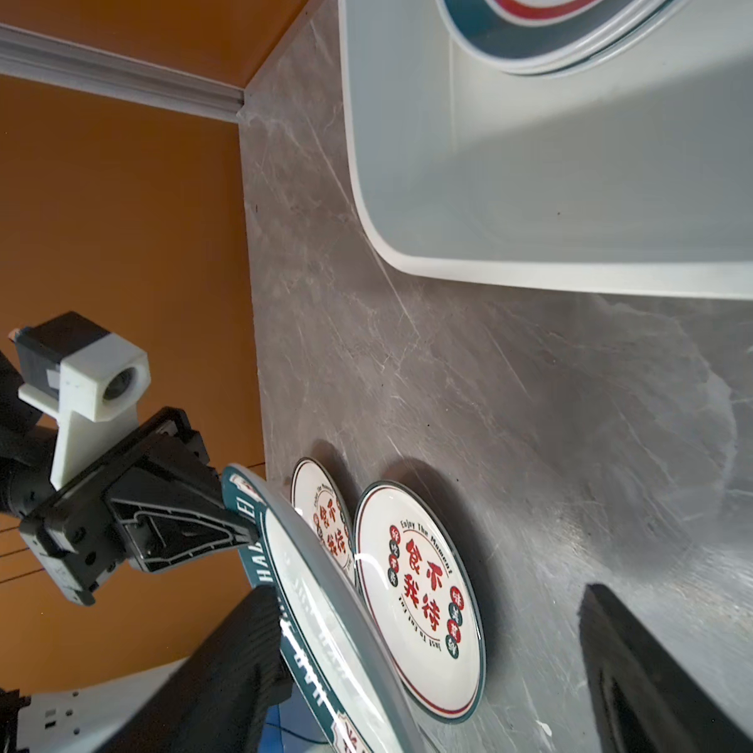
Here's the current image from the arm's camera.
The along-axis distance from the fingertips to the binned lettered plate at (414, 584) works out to 0.218 m.
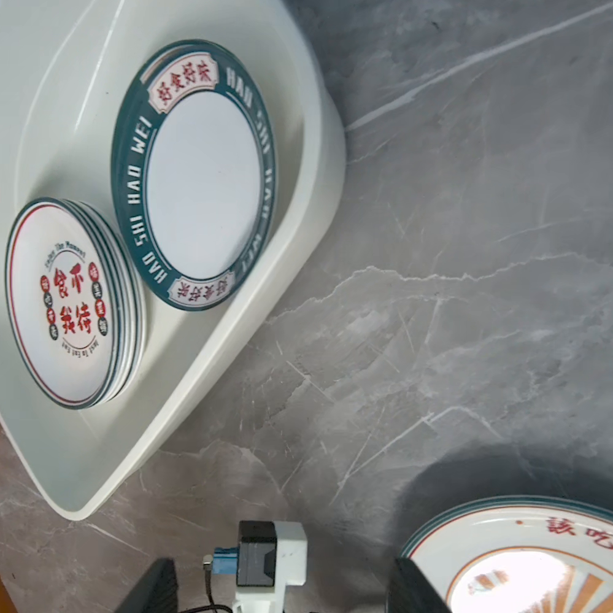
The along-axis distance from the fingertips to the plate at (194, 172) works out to 0.299 m.
